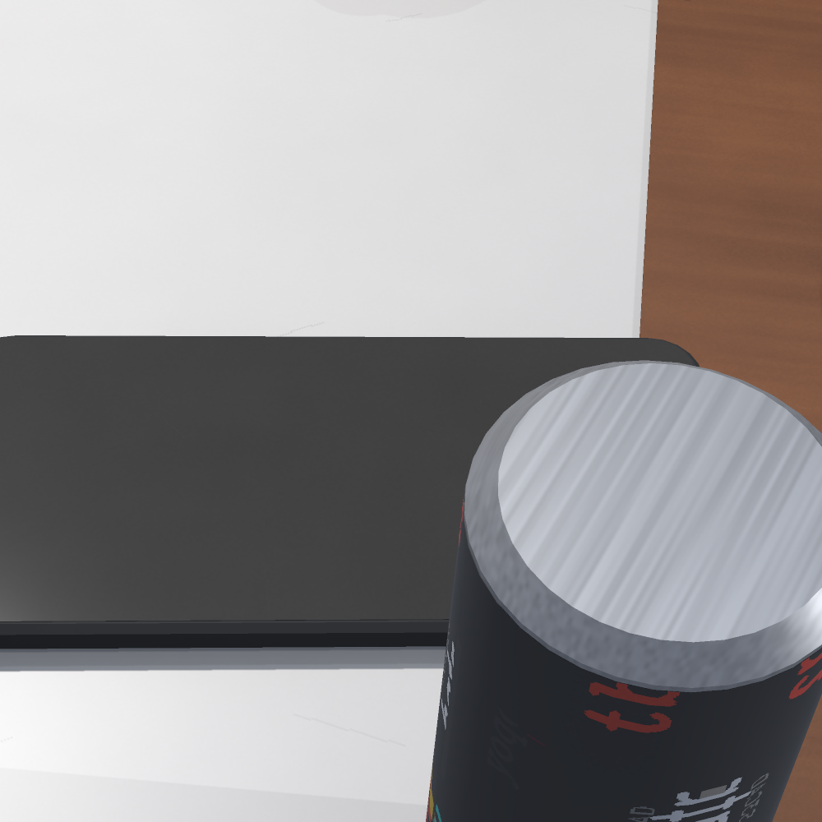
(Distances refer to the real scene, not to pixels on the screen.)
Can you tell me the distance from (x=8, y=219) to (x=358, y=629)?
0.144 meters

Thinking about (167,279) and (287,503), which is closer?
(287,503)

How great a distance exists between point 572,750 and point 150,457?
0.177m

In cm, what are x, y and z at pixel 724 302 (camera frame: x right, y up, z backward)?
(7.2, 2.5, -46.9)

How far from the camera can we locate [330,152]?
49.5 cm

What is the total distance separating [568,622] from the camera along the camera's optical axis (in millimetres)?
250

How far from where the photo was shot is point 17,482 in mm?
415

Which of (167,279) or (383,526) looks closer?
(383,526)

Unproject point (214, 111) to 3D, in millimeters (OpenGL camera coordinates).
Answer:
(-48, 74, -502)

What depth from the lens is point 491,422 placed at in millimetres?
431

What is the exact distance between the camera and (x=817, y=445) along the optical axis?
26.9 cm

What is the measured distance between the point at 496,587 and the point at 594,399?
1.25 inches

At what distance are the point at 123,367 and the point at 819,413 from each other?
0.500 feet

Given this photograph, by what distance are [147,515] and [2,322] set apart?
7.1 centimetres

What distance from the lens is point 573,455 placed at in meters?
0.265

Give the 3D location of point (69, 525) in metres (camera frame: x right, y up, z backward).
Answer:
(-0.069, -0.023, -0.409)

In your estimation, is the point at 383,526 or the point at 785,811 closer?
the point at 785,811

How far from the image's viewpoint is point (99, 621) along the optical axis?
395 mm

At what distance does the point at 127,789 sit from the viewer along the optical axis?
1.252ft

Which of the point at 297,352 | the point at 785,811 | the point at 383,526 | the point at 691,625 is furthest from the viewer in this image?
the point at 297,352

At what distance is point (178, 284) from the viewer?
0.465 m

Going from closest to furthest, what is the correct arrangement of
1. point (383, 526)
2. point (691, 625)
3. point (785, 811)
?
1. point (691, 625)
2. point (785, 811)
3. point (383, 526)
